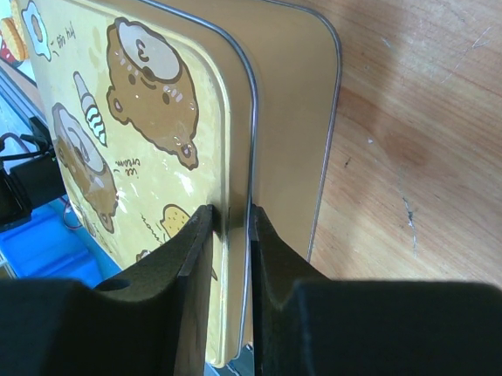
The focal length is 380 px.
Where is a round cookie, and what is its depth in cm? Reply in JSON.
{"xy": [10, 37], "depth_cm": 41.9}
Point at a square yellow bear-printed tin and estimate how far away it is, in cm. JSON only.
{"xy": [188, 68], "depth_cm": 12.3}
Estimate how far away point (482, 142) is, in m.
0.124
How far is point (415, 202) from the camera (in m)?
0.153
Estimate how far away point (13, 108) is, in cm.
63.2
